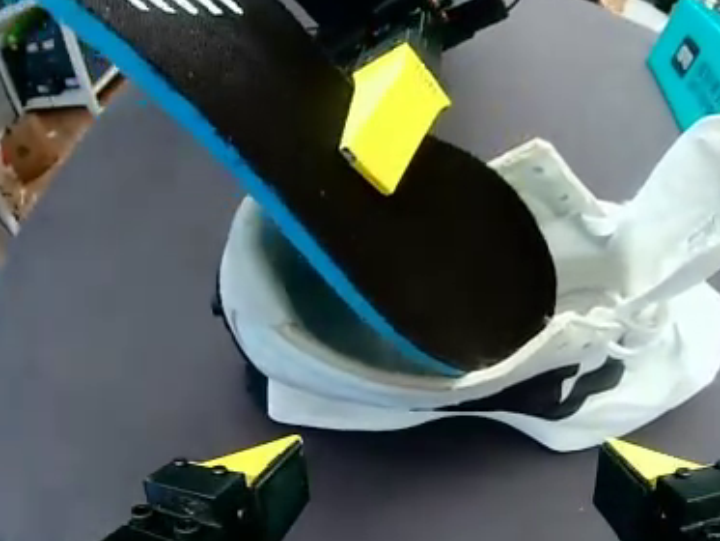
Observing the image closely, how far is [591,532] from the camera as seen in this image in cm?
16.3

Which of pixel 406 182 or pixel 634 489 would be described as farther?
pixel 406 182

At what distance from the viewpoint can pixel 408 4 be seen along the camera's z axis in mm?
136

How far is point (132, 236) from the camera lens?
0.868ft

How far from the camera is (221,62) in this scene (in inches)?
2.99

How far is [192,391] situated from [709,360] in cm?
29.5

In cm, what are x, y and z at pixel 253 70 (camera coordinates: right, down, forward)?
(-2.7, -4.5, 8.4)

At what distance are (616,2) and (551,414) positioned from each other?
262.0cm

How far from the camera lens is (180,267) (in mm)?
251

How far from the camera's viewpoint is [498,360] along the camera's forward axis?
0.416ft

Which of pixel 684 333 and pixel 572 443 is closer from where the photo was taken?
pixel 684 333

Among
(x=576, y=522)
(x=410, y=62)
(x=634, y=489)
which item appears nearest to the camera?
(x=634, y=489)

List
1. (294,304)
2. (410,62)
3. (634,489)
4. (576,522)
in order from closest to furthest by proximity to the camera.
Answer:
(634,489)
(410,62)
(294,304)
(576,522)

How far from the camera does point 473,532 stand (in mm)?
170

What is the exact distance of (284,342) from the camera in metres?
0.130

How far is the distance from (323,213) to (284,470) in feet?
0.211

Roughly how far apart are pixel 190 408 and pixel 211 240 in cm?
11.0

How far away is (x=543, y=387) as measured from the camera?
0.153 m

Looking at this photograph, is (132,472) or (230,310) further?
(132,472)

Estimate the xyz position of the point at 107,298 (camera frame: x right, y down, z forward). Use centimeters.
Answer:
(-17.6, 1.5, 23.9)

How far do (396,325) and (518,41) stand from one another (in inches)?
19.11

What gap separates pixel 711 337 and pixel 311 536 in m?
0.245

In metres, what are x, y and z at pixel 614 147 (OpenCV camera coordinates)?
(0.241, -0.127, 0.328)
